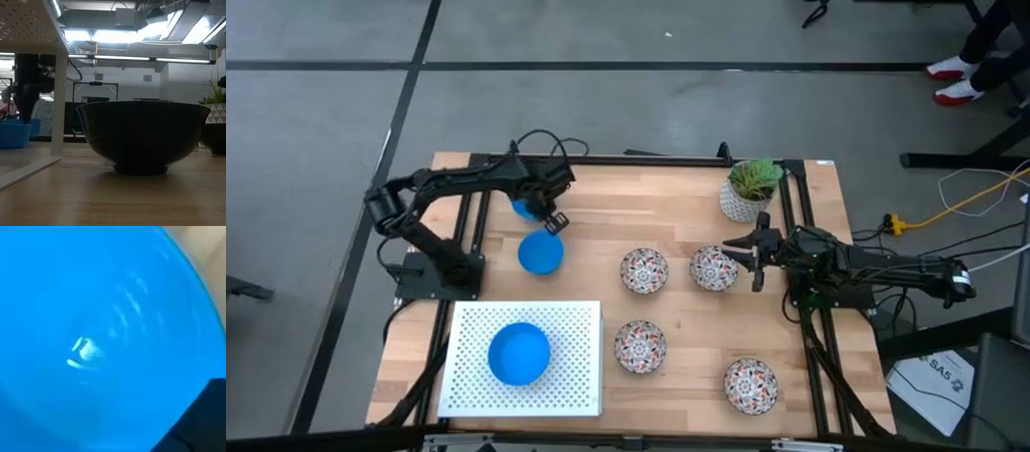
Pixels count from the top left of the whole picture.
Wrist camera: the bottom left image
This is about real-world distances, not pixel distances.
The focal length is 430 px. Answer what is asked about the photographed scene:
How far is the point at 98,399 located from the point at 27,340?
34mm

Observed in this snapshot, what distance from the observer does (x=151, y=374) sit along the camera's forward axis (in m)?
0.15

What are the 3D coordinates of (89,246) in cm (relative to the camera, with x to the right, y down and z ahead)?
(-0.7, -3.1, 14.9)

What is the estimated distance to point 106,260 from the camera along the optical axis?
15.0cm

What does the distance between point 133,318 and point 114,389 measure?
0.03 meters

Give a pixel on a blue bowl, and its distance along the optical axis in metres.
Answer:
(12, 320), 0.164 metres

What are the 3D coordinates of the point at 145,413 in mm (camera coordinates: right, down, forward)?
(12, 27, 156)

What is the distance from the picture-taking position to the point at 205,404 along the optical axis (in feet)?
0.28

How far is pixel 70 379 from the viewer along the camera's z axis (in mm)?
165

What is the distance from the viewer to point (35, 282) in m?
0.16

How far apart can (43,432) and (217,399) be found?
0.09 metres

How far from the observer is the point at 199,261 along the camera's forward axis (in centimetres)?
17.4

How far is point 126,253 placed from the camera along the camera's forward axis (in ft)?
0.48

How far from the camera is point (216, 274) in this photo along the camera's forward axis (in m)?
0.17
